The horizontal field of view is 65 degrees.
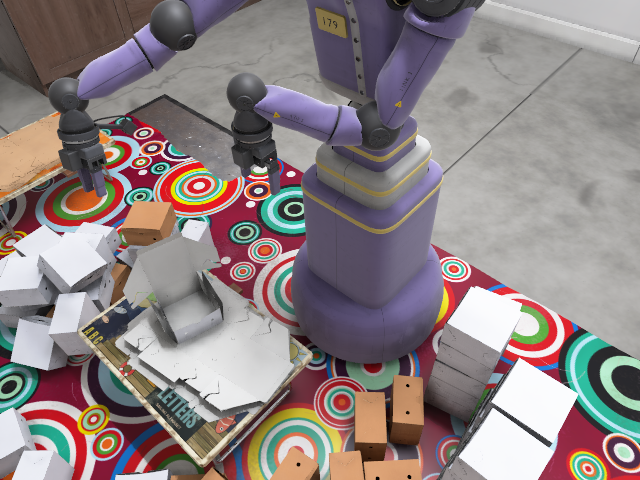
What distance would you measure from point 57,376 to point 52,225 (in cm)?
63.8

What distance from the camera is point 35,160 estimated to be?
173.5cm

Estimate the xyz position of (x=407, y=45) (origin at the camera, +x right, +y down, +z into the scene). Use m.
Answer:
(0.129, -0.286, 0.739)

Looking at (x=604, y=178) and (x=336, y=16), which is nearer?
(x=336, y=16)

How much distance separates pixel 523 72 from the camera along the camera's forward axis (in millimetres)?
2434

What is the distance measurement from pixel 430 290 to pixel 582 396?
48.0 centimetres

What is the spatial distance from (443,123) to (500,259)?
2.548 ft

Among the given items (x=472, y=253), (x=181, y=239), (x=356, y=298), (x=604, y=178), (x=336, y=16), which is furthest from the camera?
(x=604, y=178)

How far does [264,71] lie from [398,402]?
186.9 centimetres

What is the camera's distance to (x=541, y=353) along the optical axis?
4.577 ft

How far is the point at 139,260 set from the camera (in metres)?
1.159

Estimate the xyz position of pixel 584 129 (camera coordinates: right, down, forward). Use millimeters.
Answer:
(1108, -463, 2104)

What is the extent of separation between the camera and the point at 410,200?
1.084 meters

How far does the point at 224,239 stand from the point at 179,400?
70.1 centimetres

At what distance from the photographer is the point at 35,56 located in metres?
2.258

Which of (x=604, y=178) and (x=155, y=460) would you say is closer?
(x=155, y=460)

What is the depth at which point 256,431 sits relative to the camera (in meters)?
1.269

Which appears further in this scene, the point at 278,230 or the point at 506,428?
the point at 278,230

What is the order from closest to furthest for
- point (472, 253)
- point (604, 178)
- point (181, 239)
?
point (181, 239) < point (472, 253) < point (604, 178)

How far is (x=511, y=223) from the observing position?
174.3 cm

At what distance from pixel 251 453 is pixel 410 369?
471mm

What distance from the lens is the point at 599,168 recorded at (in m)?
1.929

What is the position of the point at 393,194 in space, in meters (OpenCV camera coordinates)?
(0.155, -0.096, 1.056)
